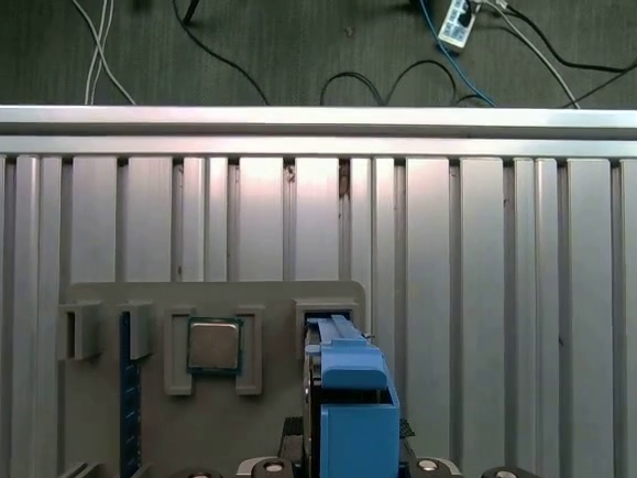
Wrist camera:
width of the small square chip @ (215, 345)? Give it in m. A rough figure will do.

It's about 0.03 metres across.

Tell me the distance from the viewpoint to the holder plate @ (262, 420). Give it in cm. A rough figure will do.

Estimated at 30 centimetres.

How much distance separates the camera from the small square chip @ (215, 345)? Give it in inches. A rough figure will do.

Roughly 11 inches.

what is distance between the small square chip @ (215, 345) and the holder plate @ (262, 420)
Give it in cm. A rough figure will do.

Best guess: 6 centimetres.

